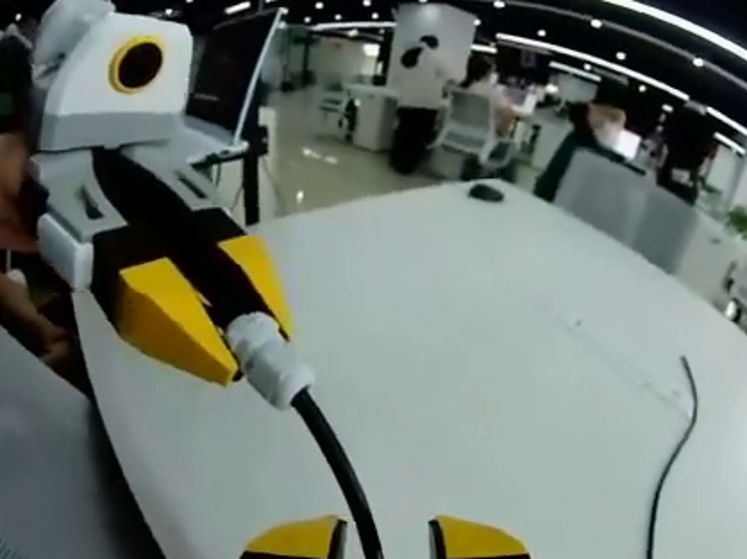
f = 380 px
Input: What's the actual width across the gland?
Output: About 1.7 centimeters.
